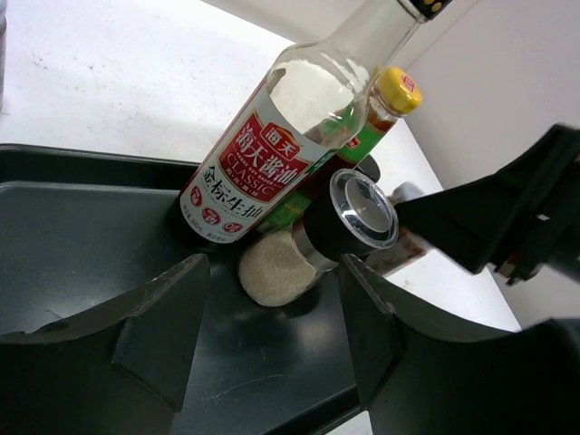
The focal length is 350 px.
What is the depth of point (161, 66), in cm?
38.8
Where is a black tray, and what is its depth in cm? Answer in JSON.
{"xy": [85, 231], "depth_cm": 25.2}
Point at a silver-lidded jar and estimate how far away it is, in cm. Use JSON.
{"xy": [351, 219], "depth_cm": 22.4}
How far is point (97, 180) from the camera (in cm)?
27.0
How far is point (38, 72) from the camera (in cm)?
29.4
